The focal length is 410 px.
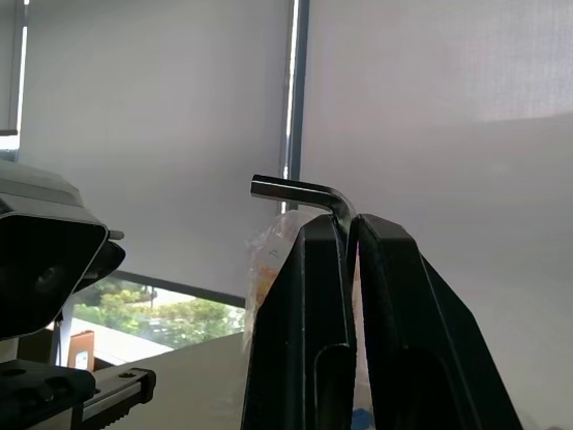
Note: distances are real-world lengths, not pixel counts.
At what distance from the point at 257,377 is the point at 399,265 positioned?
31 millimetres

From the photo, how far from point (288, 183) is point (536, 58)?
610 mm

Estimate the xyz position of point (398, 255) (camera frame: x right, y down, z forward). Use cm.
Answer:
(2.0, 0.7, 7.3)

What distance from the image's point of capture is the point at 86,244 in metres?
0.129

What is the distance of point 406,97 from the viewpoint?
2.178ft

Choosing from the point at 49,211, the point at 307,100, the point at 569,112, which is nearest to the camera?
the point at 49,211

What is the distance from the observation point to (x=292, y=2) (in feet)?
2.539

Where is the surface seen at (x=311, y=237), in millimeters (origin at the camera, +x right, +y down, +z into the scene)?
(5, 4, 80)

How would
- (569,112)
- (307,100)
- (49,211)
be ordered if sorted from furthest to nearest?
(307,100) → (569,112) → (49,211)

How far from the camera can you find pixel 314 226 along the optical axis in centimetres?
8.5

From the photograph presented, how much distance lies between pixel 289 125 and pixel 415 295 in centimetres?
74.1

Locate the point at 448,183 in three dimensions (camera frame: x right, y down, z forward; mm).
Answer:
(253, -49, 630)

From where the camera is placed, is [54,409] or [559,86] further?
[559,86]

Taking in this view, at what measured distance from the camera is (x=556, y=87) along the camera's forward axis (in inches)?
21.46

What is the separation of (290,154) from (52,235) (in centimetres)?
68.1

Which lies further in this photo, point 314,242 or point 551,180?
point 551,180

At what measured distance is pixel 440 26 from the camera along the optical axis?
0.629m

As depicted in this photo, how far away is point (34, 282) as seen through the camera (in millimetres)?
121

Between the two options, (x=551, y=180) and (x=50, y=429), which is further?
(x=551, y=180)

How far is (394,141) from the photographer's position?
0.679 meters

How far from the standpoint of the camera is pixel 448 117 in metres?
0.627

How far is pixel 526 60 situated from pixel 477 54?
0.226 ft

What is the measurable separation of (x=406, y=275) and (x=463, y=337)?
0.013m
